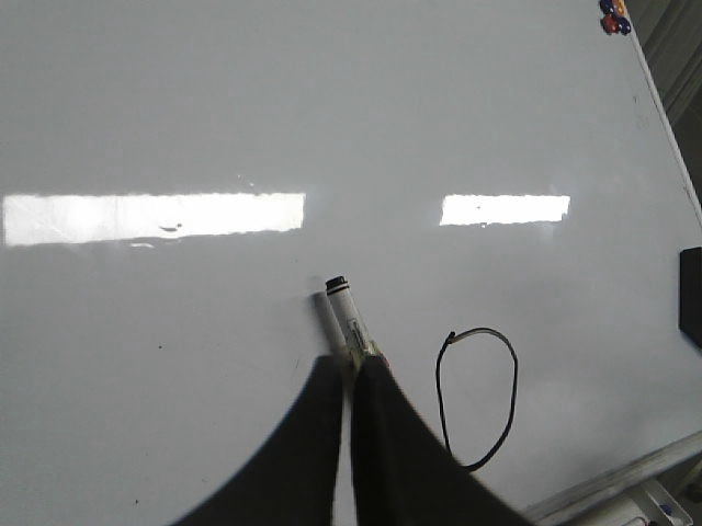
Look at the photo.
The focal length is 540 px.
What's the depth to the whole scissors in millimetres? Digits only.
no whole scissors in this image
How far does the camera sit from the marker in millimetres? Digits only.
342
